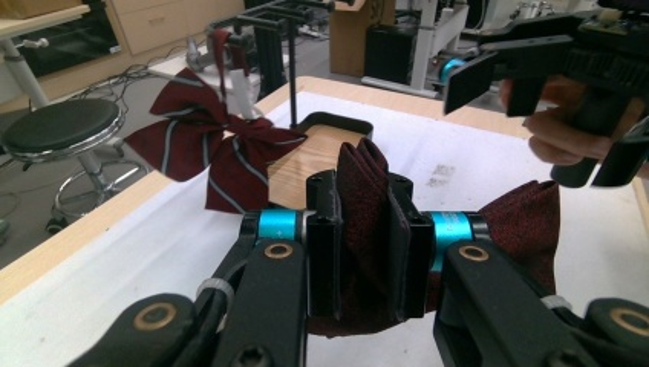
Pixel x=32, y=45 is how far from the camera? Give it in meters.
That's 1.457 m.
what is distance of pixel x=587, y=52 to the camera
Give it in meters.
About 0.179 m.
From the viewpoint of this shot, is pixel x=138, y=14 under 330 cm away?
yes
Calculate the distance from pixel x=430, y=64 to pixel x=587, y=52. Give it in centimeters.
Looks like 239.7 cm.
